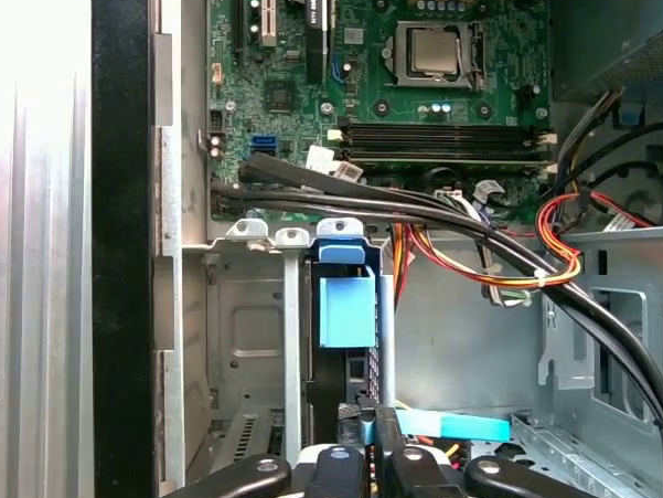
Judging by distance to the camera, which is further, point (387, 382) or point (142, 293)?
point (387, 382)

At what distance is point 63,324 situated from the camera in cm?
30.7

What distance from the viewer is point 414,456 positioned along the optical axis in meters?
0.11

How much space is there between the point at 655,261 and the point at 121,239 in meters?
0.25

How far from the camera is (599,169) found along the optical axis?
1.063 ft

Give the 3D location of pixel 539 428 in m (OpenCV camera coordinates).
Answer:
(0.150, 0.130, 0.307)

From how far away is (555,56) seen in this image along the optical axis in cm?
32.0

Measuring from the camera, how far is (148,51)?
14.3 cm

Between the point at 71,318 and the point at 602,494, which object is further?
the point at 71,318

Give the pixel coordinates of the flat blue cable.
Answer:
[456, 426]

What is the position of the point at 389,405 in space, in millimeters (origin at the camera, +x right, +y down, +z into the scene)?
(23, 61, 169)

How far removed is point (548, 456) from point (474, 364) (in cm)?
8.1

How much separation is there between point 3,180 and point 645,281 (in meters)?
0.41

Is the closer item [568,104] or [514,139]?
[514,139]

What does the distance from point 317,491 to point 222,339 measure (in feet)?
0.75

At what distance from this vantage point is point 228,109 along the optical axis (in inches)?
11.72

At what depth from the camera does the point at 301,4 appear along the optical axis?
305mm

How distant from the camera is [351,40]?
307mm
